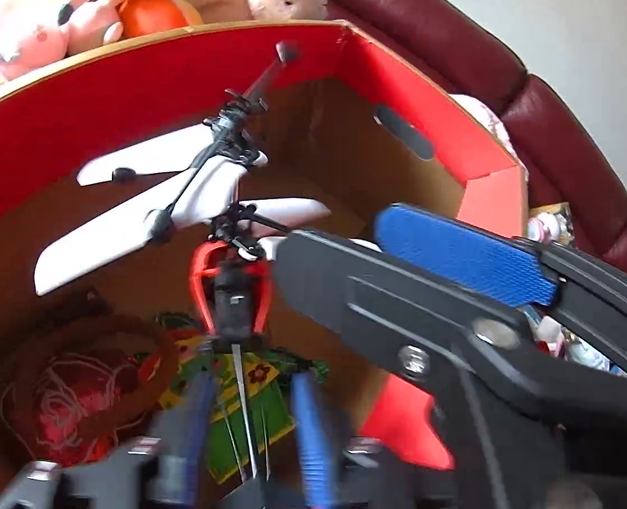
Depth comparison of the point at (427, 304) and the point at (318, 182): the farther is the point at (318, 182).
Depth comparison of the point at (418, 416) and the point at (209, 13): the farther is the point at (209, 13).
Depth comparison of the point at (439, 119) and the point at (130, 327): the farther is the point at (439, 119).
From where the picture was taken, the point at (39, 407) is about 16.1 centimeters away.
The point at (39, 407) and the point at (427, 304) are 24.6 centimeters apart.
The 3D distance between the point at (209, 13) and the point at (418, 416) comes to 68.2 centimeters.
A straight line from the point at (318, 182) to the point at (439, 119) would be 19.8 centimeters long.
